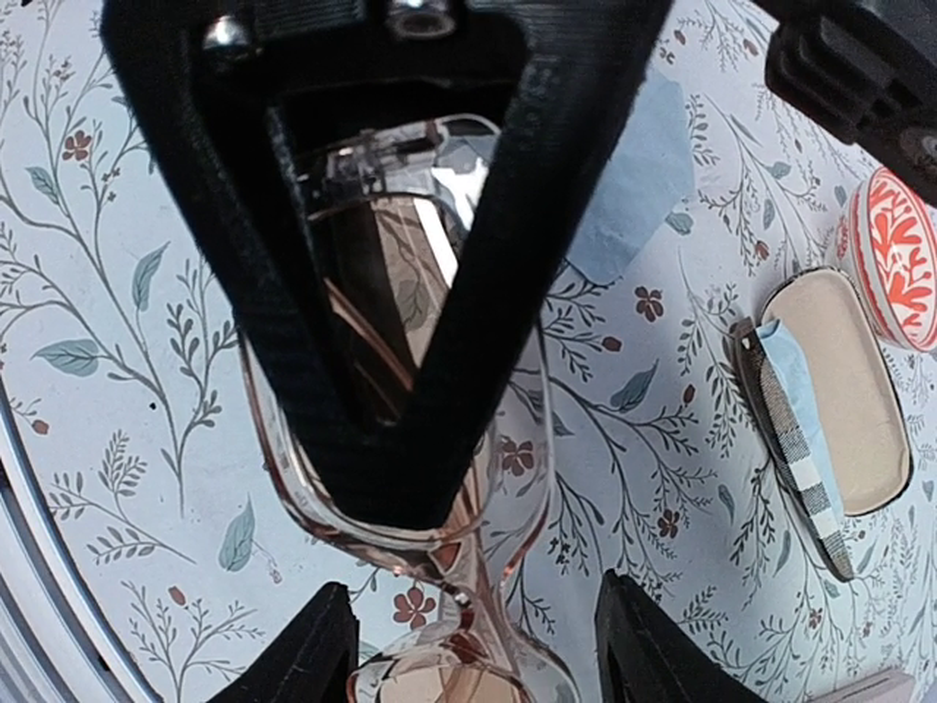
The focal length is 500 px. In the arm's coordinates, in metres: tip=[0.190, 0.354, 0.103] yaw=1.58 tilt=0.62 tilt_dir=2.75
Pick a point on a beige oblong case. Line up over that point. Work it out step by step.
Beige oblong case: pixel (842, 387)
Where the gripper would land: (477, 603)
Error right in the picture ≈ 0.233 m
Error up in the picture ≈ 0.041 m
Picture right, in the arm's axes = (cos(yaw), sin(yaw)) = (cos(1.58), sin(1.58)) = (-0.009, 1.000)
Picture up, in the arm's axes = (-sin(yaw), cos(yaw)) = (-1.000, -0.009)
Move = error right * picture right + error up * picture up = 0.233 * (-0.009, 1.000) + 0.041 * (-1.000, -0.009) = (-0.043, 0.233) m
Target = tip + move = (0.190, 0.354) + (-0.043, 0.233) = (0.147, 0.587) m
Distance to move = sqrt((-0.043)^2 + 0.233^2) = 0.237 m
Already lined up (within 0.02 m)? 0.237 >= 0.02, so no
